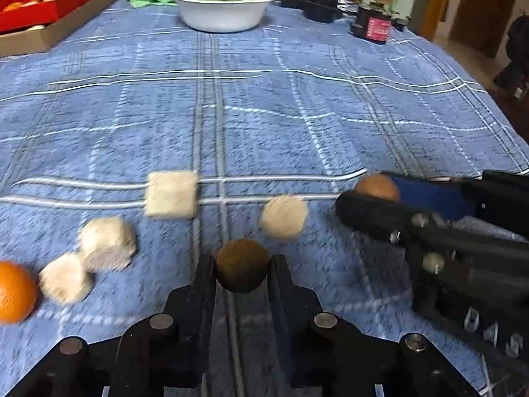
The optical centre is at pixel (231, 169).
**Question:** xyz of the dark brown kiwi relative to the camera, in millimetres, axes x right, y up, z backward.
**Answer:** (3, -29, -109)

